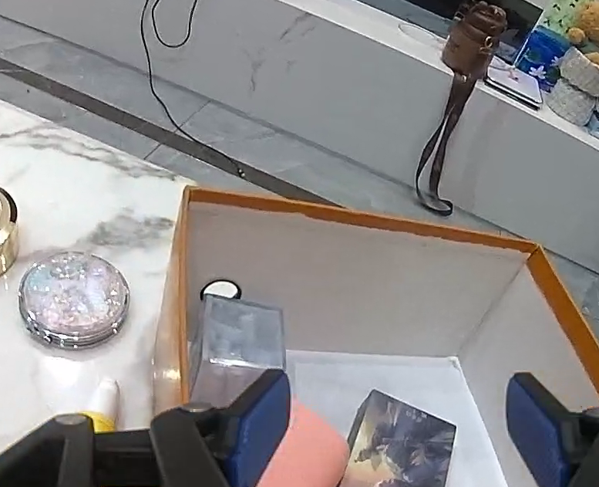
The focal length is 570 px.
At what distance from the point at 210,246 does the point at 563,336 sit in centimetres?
19.7

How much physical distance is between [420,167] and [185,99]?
1.928 feet

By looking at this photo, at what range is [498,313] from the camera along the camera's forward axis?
13.98 inches

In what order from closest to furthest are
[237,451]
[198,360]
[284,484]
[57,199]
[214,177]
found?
[237,451]
[284,484]
[198,360]
[57,199]
[214,177]

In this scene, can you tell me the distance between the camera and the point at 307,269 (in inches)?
12.30

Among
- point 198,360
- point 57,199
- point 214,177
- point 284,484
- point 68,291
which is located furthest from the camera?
point 214,177

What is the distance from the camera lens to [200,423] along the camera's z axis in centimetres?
9.7

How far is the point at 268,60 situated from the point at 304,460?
1152 mm

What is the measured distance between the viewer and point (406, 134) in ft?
4.214

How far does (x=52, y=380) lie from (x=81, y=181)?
178mm

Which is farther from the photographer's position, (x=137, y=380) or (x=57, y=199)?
(x=57, y=199)

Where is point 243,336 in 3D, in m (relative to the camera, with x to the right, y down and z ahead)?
(-0.030, 0.048, 0.302)

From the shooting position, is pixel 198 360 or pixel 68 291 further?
pixel 68 291

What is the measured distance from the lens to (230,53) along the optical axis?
1296mm

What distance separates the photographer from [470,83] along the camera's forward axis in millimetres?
1182

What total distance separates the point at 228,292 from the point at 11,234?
14.7 cm

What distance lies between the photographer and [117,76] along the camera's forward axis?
134.7cm

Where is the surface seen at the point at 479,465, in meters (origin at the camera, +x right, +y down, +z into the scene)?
(0.109, 0.140, 0.331)

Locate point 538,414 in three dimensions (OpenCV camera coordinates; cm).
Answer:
(4.5, 3.3, 10.1)

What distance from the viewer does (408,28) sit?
134.1 centimetres

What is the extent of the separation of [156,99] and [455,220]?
765 millimetres

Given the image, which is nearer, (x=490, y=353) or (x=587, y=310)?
(x=490, y=353)

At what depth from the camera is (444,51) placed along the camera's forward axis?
1.228m
